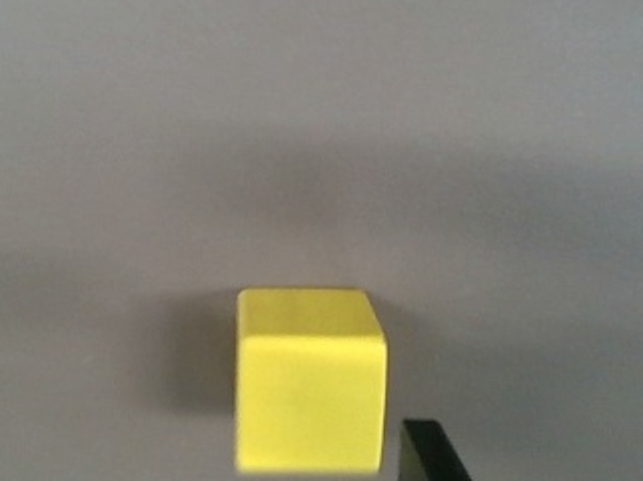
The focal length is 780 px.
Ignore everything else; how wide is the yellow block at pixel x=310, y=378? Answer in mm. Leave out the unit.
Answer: 51
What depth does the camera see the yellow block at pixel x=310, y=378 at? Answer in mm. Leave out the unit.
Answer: 257
